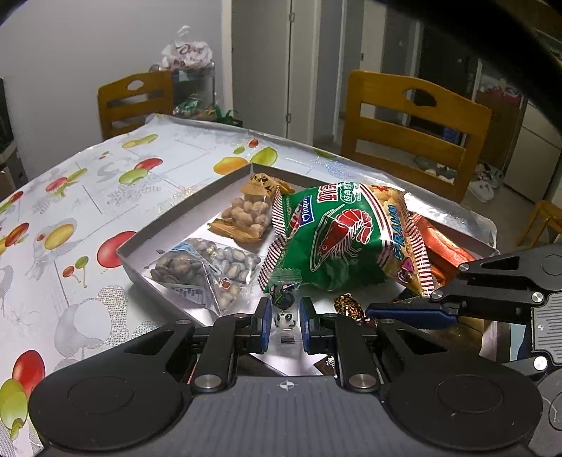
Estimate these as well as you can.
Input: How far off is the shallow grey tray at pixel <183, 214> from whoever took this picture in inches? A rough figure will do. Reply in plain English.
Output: That's 10 in.
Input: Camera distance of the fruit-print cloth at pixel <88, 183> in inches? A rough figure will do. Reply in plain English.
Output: Its depth is about 14 in.
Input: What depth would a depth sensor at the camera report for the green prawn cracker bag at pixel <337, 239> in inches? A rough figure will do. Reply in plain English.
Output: That's 7 in.
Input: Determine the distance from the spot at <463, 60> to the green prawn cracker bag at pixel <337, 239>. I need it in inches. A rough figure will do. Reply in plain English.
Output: Somewhere around 160 in.
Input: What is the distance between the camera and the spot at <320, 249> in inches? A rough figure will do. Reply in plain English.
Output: Close to 7 in.
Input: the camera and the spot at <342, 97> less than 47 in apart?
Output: no
